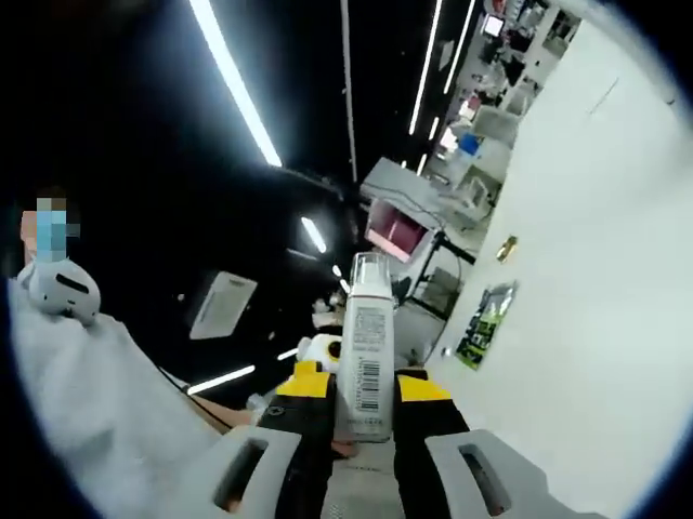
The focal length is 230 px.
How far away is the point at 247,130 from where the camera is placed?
166.2 centimetres

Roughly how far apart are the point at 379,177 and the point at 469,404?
4.80m

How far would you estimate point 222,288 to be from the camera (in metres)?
2.27

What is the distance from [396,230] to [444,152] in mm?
4777

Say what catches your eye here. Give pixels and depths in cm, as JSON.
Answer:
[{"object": "bottle", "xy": [366, 351], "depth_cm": 10.6}]

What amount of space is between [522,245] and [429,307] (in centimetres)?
139.1

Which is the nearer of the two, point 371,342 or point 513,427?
point 371,342

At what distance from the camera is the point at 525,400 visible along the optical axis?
0.15m

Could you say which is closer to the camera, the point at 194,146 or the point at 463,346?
the point at 463,346

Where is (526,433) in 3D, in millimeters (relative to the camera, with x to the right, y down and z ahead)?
(147, 144, 124)

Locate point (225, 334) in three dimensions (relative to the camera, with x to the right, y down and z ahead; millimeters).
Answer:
(-1938, 908, 2776)

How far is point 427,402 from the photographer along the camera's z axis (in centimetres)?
7.6

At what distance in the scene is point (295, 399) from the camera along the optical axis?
2.93 inches

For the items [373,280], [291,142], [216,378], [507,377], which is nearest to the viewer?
[373,280]

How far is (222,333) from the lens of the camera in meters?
2.68

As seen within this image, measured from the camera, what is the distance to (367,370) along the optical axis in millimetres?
100

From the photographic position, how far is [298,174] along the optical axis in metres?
0.65

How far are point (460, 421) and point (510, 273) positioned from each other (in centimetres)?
36.9
